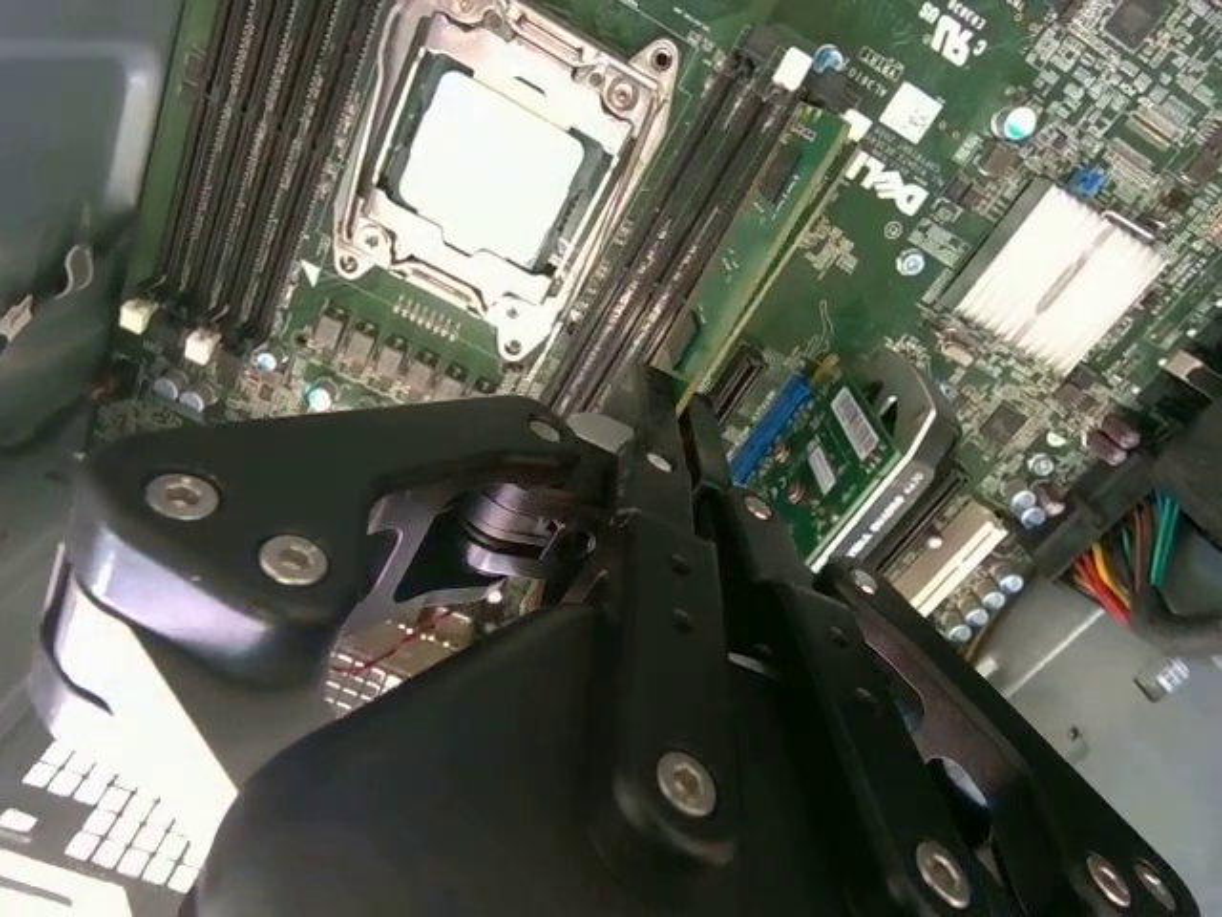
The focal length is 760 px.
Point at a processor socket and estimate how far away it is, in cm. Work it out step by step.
Pixel: (506, 144)
Endpoints: (358, 133), (623, 211)
Apparent size = √((623 - 358)² + (211 - 133)²) = 276 px
Actual size ≈ 7.8 cm
Distance = focal length · actual size / apparent size = 760 · 7.8 / 276 = 21.5 cm
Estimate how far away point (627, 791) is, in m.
0.062
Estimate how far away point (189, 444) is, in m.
0.080
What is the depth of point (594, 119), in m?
0.205
